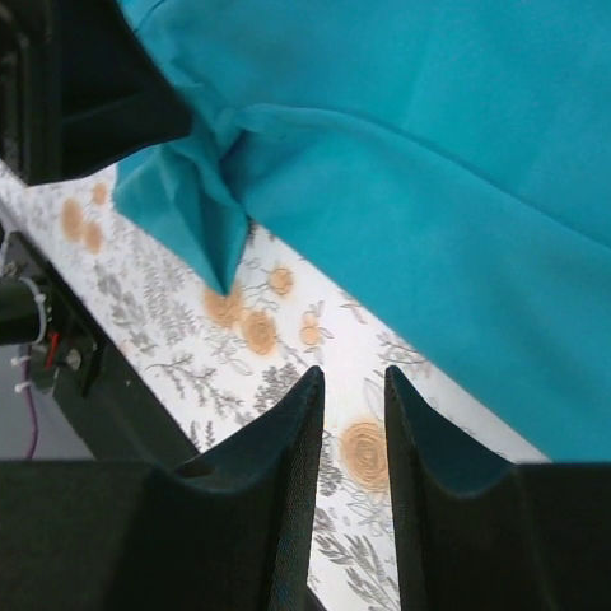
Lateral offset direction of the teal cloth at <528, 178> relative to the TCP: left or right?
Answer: right
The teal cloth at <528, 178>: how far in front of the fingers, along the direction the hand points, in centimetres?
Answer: 10 centimetres
